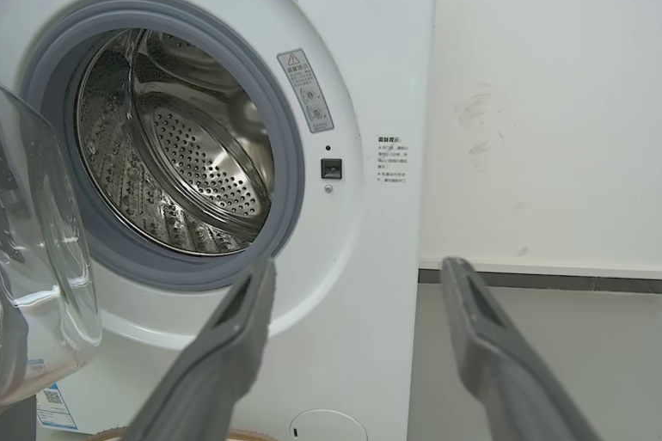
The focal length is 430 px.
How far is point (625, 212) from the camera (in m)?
1.008
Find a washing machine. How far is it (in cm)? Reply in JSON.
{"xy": [213, 29], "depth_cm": 40.7}
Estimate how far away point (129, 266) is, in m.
0.556
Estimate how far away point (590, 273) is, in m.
1.079
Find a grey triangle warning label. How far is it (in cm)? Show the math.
Location: (294, 59)
Endpoints: (289, 52), (324, 130)
Apparent size = √((324 - 289)² + (130 - 52)²) = 85 px
Real size ≈ 8.1 cm
Distance = focal length · real size / apparent size = 430 · 8.1 / 85 = 41.0 cm
